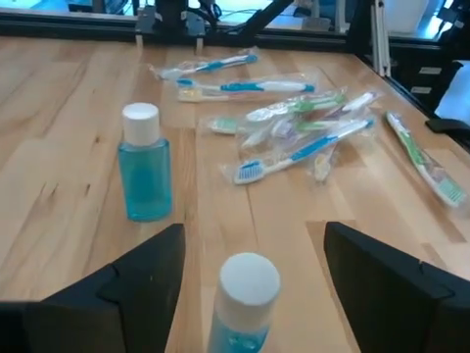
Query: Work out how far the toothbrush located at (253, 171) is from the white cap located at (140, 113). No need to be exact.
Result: around 13 centimetres
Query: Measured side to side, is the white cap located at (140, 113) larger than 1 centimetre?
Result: yes
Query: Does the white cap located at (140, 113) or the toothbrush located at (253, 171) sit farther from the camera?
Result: the toothbrush
